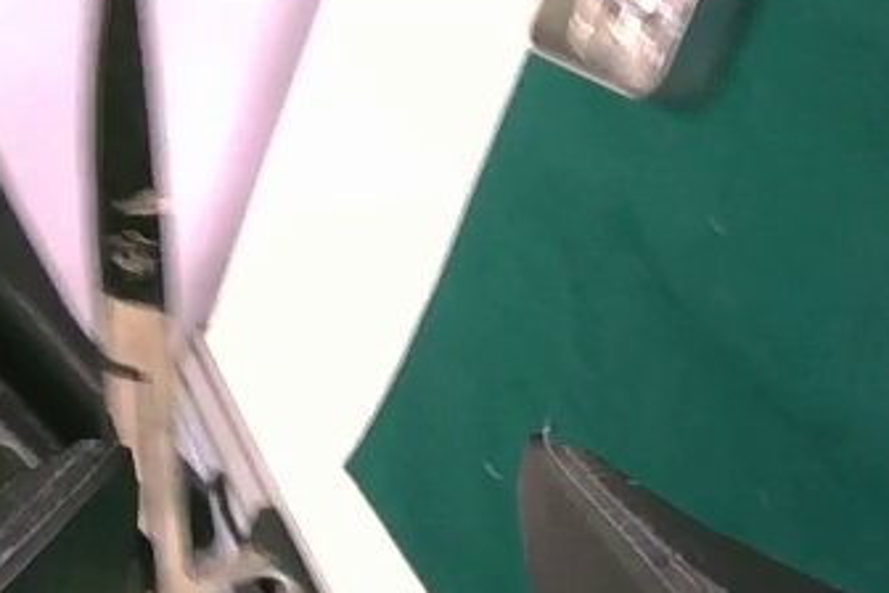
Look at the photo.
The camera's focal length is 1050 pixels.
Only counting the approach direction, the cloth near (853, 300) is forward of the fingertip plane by 13.6 centimeters.
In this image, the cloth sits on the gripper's right.
